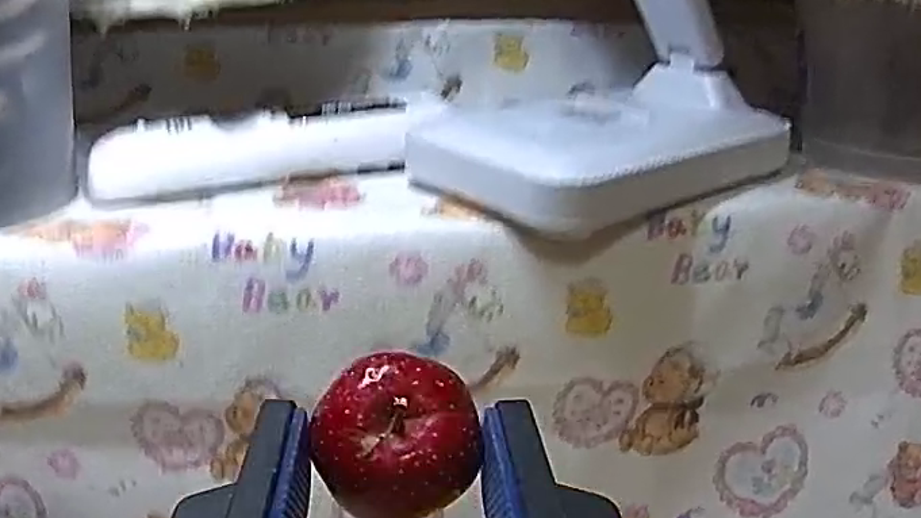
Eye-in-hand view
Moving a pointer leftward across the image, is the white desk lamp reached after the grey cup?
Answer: yes
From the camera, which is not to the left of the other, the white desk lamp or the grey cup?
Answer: the grey cup
